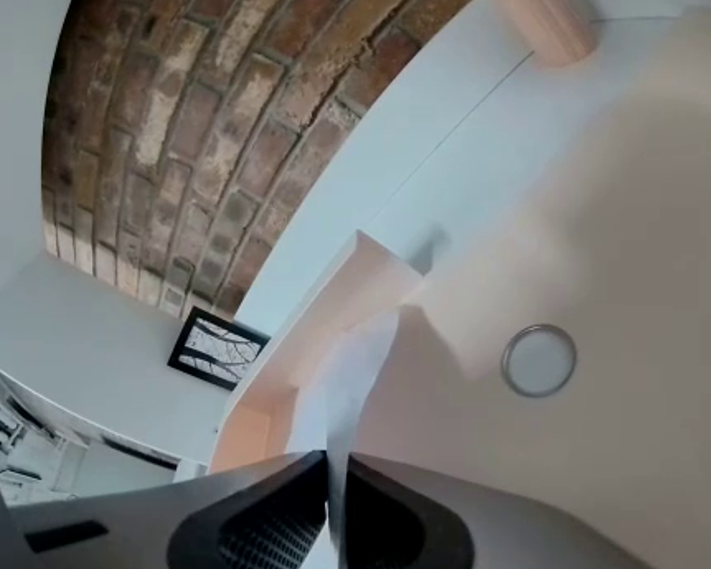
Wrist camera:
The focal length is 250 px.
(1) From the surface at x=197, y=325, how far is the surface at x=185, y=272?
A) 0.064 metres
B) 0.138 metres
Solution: B
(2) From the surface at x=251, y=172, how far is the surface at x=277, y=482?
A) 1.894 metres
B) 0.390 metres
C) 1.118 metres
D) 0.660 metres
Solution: B
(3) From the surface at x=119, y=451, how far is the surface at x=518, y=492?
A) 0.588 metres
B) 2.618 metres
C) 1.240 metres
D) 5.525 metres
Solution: B
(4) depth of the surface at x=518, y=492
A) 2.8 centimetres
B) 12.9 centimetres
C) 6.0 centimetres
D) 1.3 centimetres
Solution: C
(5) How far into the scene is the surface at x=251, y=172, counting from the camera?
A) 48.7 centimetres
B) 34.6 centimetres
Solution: B
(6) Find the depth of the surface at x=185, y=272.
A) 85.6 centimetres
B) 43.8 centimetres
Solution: B
